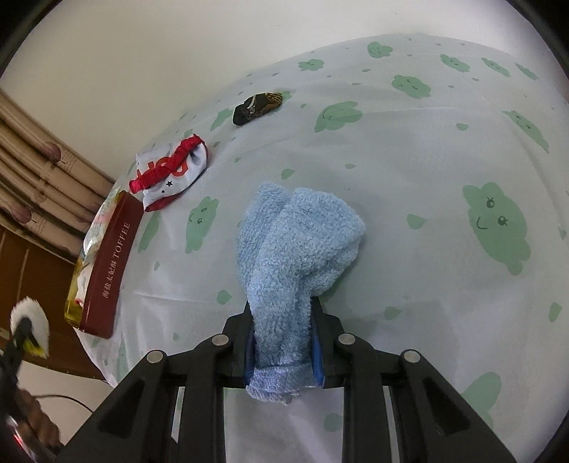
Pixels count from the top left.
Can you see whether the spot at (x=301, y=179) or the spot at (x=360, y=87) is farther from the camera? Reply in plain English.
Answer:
Between the spot at (x=301, y=179) and the spot at (x=360, y=87), the one lying at greater depth is the spot at (x=360, y=87).
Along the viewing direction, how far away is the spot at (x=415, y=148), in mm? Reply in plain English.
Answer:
From the viewpoint of this photo, the spot at (x=415, y=148) is 138 millimeters away.
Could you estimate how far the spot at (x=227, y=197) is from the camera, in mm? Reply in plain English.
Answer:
The distance from the camera to the spot at (x=227, y=197) comes out to 209 millimeters.
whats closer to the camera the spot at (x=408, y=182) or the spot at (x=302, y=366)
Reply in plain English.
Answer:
Checking the spot at (x=408, y=182) against the spot at (x=302, y=366), the one with less depth is the spot at (x=302, y=366).
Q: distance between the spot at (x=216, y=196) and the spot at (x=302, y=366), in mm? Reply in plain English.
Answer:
The straight-line distance between the spot at (x=216, y=196) and the spot at (x=302, y=366) is 188 millimeters.
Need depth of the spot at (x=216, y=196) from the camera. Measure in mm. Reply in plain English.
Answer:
The distance from the camera to the spot at (x=216, y=196) comes out to 221 millimeters.
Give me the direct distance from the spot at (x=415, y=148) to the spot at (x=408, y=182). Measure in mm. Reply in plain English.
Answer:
The spot at (x=415, y=148) and the spot at (x=408, y=182) are 36 millimeters apart.
